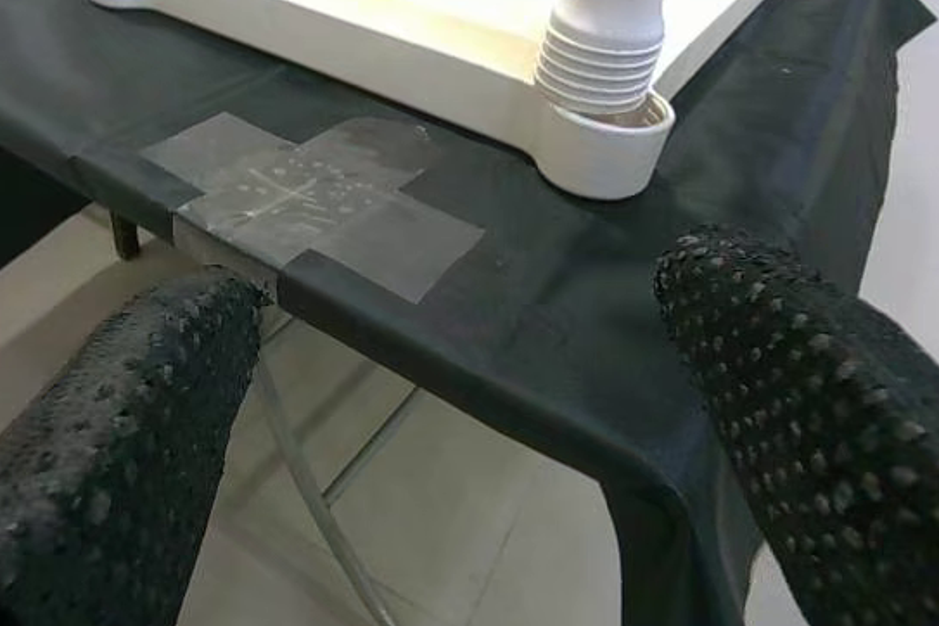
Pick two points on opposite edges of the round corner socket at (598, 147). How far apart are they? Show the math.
Actual size ≈ 5.2 cm
Endpoints: (533, 152), (664, 144)
Size in the image = √((664 - 533)² + (152 - 144)²) = 131 px
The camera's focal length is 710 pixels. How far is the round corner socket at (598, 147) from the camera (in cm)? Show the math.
Depth = focal length × actual size / size in the image = 710 × 5.2 / 131 = 28.2 cm
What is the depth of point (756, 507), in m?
0.080
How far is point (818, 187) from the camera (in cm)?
31.4
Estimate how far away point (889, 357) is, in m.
0.068
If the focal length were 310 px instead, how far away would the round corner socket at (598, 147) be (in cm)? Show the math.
Depth = focal length × actual size / size in the image = 310 × 5.2 / 131 = 12.3 cm
